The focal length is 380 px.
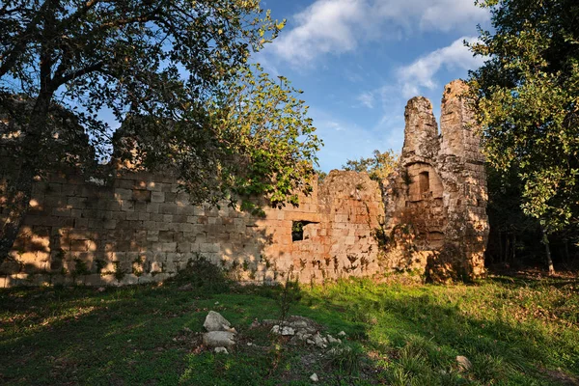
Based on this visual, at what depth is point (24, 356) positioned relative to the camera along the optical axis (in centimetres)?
549

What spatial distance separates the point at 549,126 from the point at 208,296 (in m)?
9.18

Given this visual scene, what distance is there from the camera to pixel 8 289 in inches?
356

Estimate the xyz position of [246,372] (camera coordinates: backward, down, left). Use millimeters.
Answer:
(-4746, 2230, 535)

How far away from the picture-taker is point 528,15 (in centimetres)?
1057

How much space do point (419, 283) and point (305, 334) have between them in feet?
32.9

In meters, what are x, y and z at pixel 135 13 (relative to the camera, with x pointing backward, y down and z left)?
(-6.91, -3.24, 2.79)

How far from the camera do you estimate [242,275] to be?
1232 centimetres

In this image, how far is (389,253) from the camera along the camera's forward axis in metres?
15.5

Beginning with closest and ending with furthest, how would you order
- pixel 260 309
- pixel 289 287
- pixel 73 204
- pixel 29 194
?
pixel 29 194 < pixel 260 309 < pixel 73 204 < pixel 289 287

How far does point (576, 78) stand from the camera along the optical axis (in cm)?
852

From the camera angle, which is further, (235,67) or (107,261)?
(107,261)

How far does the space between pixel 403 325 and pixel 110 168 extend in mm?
8236

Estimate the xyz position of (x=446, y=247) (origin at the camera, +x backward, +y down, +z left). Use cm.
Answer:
(-1570, 225, -646)

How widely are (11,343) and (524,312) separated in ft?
35.6

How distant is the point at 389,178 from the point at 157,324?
13106 mm

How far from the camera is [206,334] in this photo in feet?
18.7

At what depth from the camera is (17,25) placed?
5992mm

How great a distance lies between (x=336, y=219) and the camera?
14.5 meters

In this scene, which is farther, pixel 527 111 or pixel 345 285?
pixel 345 285

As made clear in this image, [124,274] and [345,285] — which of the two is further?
[345,285]

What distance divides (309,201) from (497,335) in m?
7.66

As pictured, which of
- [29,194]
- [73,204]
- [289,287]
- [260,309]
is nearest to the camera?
[29,194]
